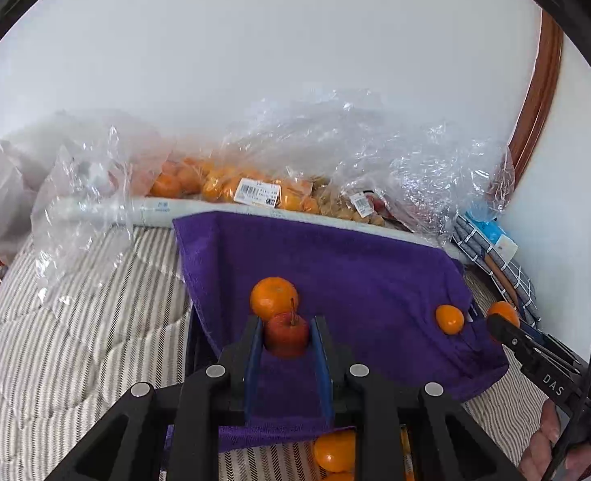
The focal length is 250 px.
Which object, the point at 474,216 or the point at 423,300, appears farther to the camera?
the point at 474,216

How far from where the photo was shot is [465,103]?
1.262 feet

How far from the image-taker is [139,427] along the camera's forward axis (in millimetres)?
43

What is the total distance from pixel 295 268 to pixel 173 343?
145 mm

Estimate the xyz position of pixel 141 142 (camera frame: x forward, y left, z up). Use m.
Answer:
(0.244, 0.183, 0.123)

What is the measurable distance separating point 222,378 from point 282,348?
0.041 m

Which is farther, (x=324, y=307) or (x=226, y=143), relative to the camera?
(x=226, y=143)

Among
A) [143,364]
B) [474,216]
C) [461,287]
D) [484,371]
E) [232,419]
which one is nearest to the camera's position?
[232,419]

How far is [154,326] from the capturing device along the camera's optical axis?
17.3cm

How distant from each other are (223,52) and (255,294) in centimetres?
34.3

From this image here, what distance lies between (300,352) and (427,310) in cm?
21.8

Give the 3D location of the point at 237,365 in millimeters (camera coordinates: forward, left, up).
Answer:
(77, 20, -43)

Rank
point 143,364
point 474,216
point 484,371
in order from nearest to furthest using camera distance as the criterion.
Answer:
point 143,364
point 484,371
point 474,216

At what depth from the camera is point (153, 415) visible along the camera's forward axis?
5.2 cm

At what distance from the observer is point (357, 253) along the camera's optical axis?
0.301m

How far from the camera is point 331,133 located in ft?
1.202

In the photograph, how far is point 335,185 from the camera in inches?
14.42

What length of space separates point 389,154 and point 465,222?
0.182m

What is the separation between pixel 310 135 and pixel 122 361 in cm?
37.2

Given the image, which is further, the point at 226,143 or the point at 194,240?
the point at 226,143

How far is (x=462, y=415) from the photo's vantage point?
4.8cm

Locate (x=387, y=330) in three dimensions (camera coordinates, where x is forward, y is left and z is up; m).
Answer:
(0.228, -0.094, -0.089)

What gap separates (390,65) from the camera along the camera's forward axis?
1.084 feet
